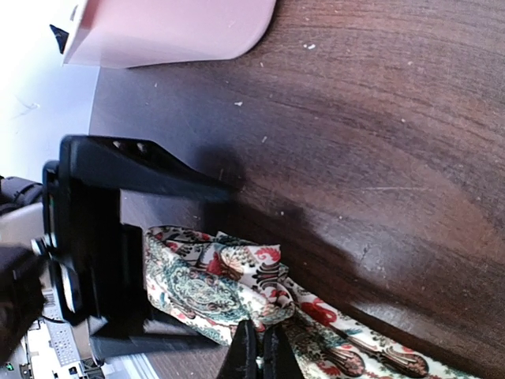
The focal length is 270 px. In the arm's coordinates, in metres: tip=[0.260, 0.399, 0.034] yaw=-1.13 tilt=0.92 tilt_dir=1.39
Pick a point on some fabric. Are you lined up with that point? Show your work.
Fabric: pixel (216, 282)
Going straight down, the gripper lands at: (294, 316)
Gap right in the image ≈ -0.008 m
Gap up in the image ≈ 0.021 m
Image right, in the arm's axes = (cos(yaw), sin(yaw)) = (cos(-1.13), sin(-1.13)) = (0.427, -0.904)
Image up, in the arm's axes = (-sin(yaw), cos(yaw)) = (0.904, 0.427)
Move = gap right × image right + gap up × image up = -0.008 × (0.427, -0.904) + 0.021 × (0.904, 0.427) = (0.016, 0.016) m
Goal = tip + move = (0.260, 0.399) + (0.016, 0.016) = (0.276, 0.415) m
Length of the move = √(0.016² + 0.016²) = 0.023 m
Lined up (within 0.02 m)? 0.023 ≥ 0.02, so no
